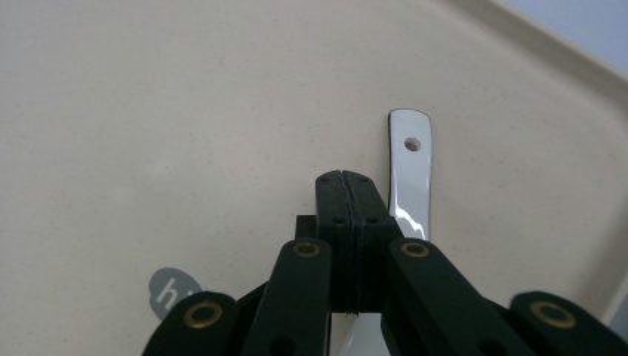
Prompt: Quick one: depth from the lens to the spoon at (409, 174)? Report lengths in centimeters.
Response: 13.2

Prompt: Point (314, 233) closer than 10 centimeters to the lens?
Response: Yep

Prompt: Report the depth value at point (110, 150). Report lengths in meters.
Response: 0.141

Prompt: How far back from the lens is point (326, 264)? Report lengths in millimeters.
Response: 66

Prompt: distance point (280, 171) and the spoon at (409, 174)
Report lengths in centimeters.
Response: 5.3

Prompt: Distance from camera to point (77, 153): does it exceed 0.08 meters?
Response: Yep

